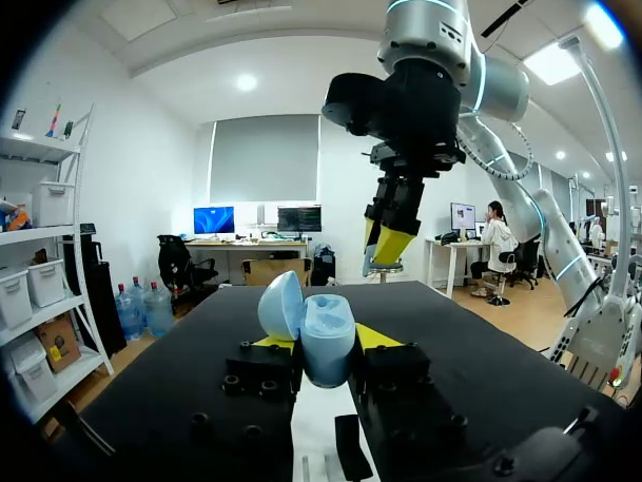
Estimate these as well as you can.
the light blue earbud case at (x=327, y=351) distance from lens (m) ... 0.09
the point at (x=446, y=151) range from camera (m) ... 0.15
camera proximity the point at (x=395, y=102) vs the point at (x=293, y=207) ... point at (x=395, y=102)
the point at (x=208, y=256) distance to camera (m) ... 2.59
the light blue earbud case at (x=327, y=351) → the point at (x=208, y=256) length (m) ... 2.90
